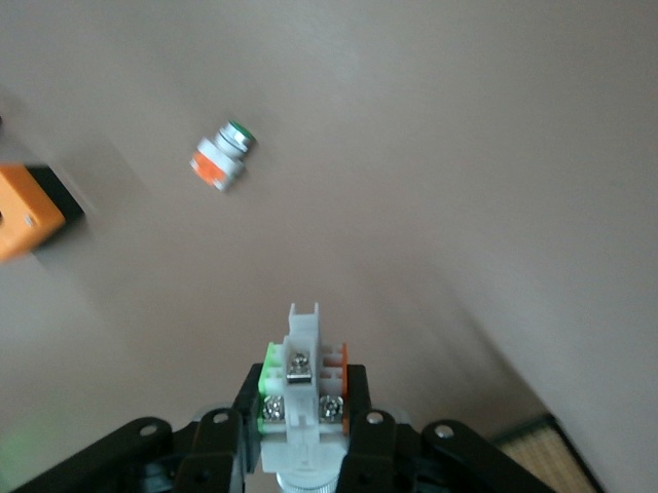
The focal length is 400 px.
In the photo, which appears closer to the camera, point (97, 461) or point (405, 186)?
point (97, 461)

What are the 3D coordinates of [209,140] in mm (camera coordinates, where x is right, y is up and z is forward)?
(-121, 109, 390)

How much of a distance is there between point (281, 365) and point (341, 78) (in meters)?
0.32

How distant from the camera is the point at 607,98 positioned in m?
0.36

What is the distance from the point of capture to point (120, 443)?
0.339ft

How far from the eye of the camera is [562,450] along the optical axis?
1.346ft

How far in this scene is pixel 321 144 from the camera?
403 mm

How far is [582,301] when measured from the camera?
1.338ft

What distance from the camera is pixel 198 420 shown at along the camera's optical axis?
122 millimetres

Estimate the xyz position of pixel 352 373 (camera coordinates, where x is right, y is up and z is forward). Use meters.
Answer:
(0.008, -0.046, 0.150)

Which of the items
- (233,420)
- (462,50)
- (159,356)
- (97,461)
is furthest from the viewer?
(159,356)

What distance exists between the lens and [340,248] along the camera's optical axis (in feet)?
1.39

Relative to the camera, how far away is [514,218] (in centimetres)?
39.7

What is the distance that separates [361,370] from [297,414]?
3.4 cm

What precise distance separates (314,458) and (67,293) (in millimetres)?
461

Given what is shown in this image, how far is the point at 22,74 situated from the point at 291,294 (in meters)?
0.37

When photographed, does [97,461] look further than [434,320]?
No

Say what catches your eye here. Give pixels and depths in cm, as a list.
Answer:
- red button (302, 386): 12.8 cm
